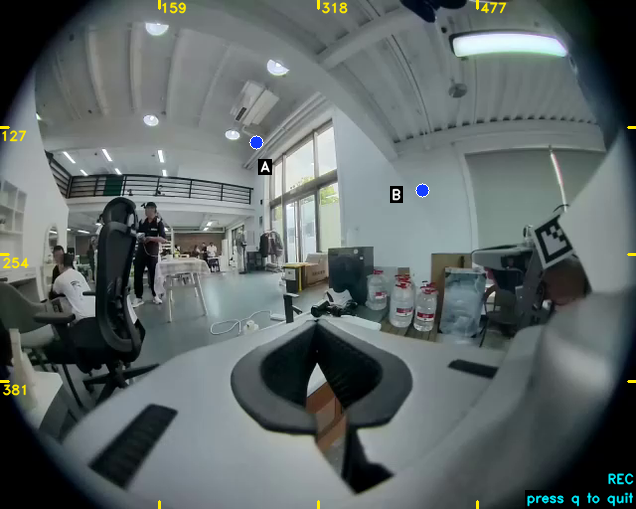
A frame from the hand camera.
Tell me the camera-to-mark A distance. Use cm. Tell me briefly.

The range from the camera to mark A is 525 centimeters.

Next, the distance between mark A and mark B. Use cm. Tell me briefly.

The distance from mark A to mark B is 632 centimeters.

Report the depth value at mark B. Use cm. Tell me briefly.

The camera is separated from mark B by 198 centimeters.

